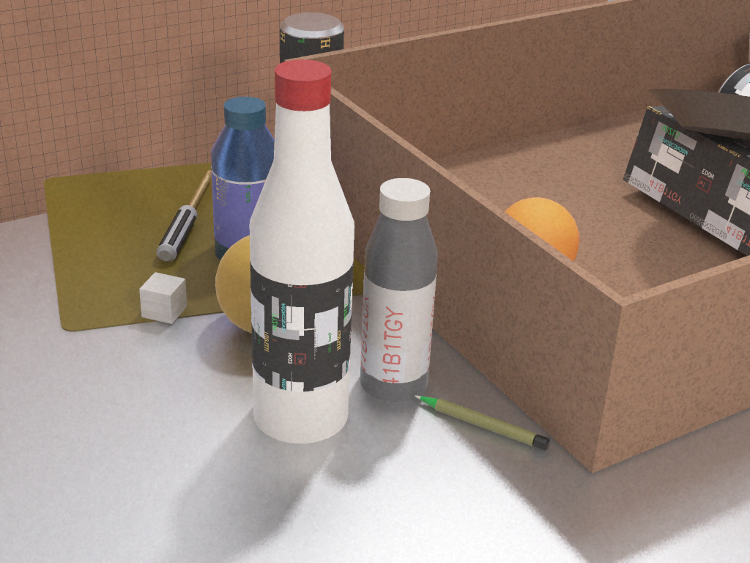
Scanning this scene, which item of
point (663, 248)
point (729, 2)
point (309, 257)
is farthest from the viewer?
point (729, 2)

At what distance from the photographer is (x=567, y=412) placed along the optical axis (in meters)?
0.708

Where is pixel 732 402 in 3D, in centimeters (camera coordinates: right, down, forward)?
(22.9, 7.8, 74.9)

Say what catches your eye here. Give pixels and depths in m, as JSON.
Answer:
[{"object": "cube", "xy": [163, 297], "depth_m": 0.809}, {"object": "bottle", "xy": [301, 269], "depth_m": 0.651}]

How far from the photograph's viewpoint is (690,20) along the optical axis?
1.137 meters

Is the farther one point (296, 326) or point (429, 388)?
point (429, 388)

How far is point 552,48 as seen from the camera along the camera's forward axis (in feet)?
3.475

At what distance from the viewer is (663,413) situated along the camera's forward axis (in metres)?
0.712

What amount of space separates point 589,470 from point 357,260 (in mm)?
275

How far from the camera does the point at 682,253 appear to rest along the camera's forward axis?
0.924 metres

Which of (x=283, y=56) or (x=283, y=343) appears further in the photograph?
(x=283, y=56)

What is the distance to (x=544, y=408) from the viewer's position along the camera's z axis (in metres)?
0.729

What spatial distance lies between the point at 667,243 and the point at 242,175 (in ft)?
1.136

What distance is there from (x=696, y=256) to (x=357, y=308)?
27.9 cm

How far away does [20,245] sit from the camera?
0.903 m

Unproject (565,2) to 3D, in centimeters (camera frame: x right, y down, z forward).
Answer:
(25.1, -36.8, 154.4)

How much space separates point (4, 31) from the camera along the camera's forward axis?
1.183 meters

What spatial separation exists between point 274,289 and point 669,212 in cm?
44.5
